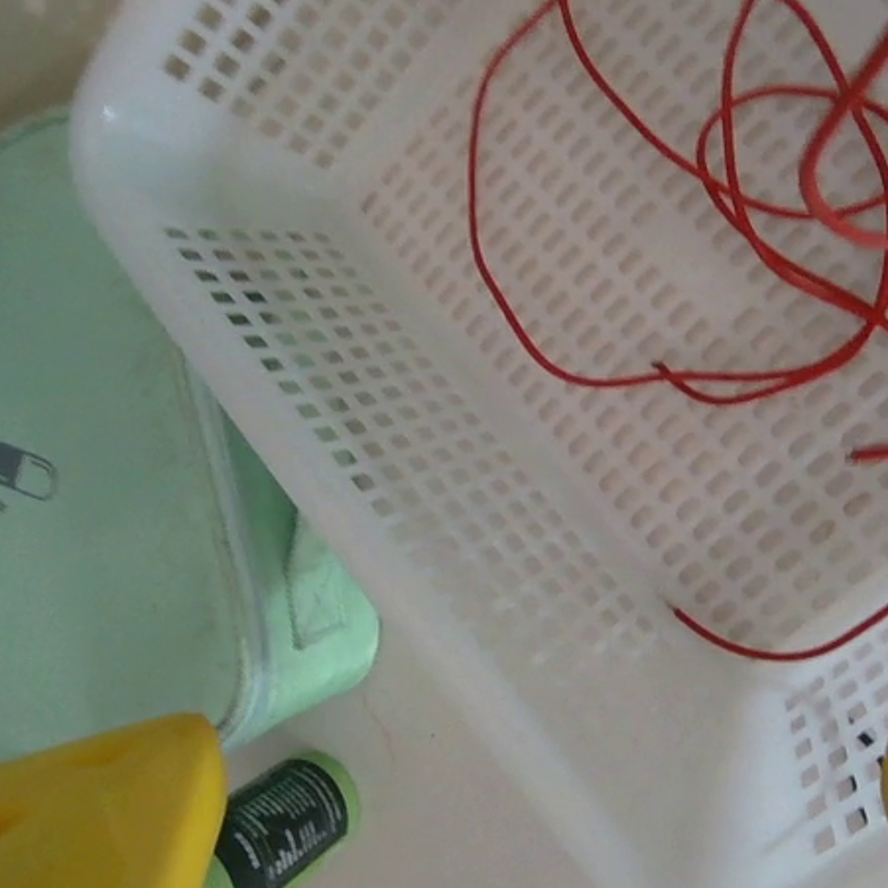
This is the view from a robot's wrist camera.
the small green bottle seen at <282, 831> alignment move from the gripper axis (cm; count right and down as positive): [-11, 20]
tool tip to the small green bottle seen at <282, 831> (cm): 28
